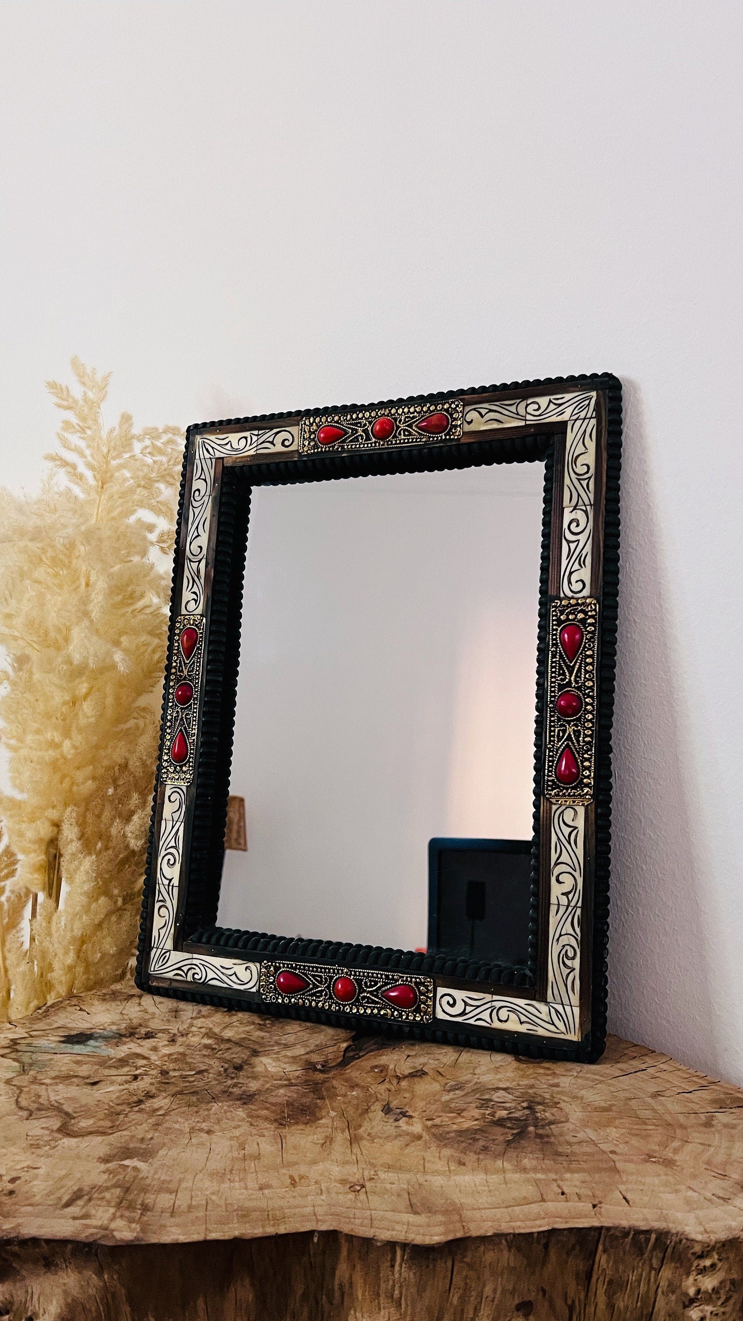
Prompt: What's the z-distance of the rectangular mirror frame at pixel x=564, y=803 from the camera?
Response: ~60.8 cm

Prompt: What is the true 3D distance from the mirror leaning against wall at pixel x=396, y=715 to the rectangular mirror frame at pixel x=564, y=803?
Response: ~11.8 cm

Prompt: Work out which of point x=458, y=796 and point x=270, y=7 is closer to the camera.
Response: point x=458, y=796

